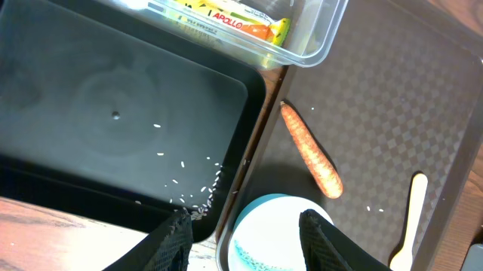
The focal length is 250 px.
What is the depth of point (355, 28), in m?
0.301
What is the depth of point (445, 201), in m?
0.348
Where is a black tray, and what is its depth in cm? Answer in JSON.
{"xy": [104, 77], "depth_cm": 24.8}
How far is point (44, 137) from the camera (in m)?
0.242
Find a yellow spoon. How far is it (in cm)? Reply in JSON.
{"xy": [418, 193], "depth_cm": 33.2}
